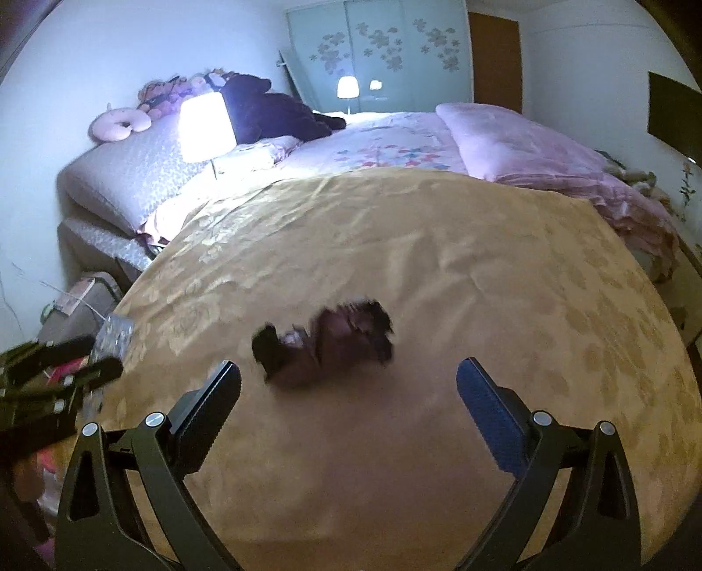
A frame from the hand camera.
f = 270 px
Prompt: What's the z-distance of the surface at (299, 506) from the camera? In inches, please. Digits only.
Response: 4

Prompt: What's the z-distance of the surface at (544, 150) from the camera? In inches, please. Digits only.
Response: 23

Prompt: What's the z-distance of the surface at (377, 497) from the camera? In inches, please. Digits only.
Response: 4

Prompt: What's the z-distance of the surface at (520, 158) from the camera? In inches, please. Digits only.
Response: 20

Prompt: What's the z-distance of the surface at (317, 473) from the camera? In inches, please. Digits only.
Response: 4

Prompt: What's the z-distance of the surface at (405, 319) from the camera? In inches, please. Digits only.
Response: 7

